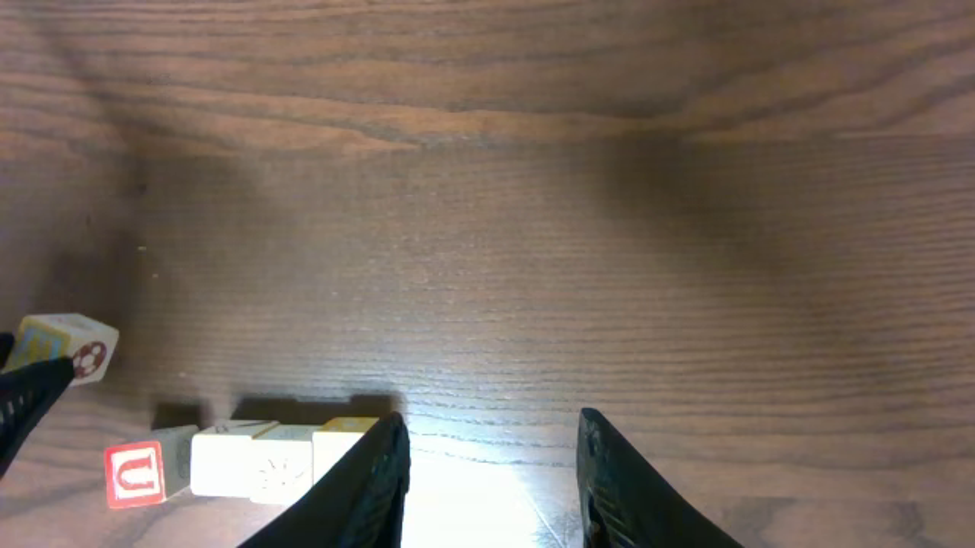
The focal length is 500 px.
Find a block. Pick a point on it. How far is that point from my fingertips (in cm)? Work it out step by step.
Where the fingertips would meet: at (481, 452), depth ≈ 9.5 cm
Block: at (147, 463), depth ≈ 23.9 cm
Ahead = object depth - fingertip depth = 23.9 - 9.5 = 14.4 cm
Right of the fingertips ≈ -16.4 cm
Down from the fingertips ≈ 5.9 cm
Total distance = sqrt(ahead^2 + right^2 + down^2) = sqrt(14.4^2 + (-16.4)^2 + 5.9^2) = 22.6 cm
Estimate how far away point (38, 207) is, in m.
0.286
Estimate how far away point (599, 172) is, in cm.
25.9
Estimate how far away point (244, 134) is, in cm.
27.7
